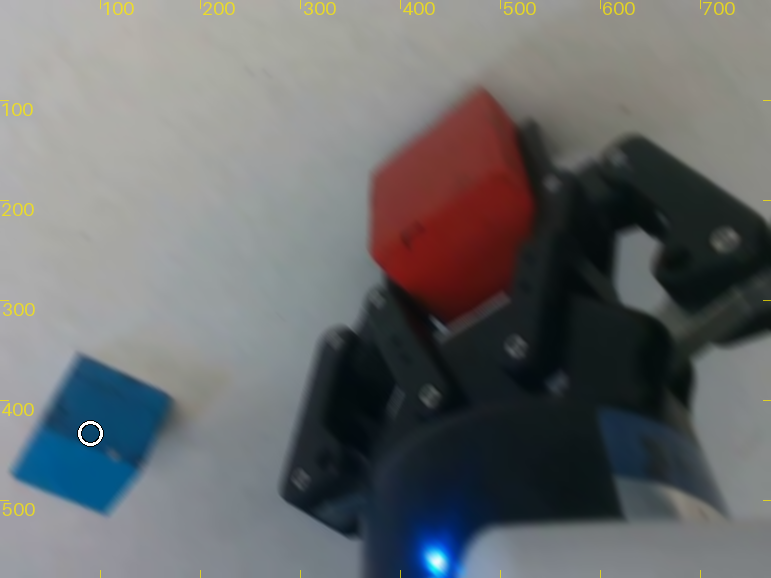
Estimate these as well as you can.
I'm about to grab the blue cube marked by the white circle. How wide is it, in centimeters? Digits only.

5.0

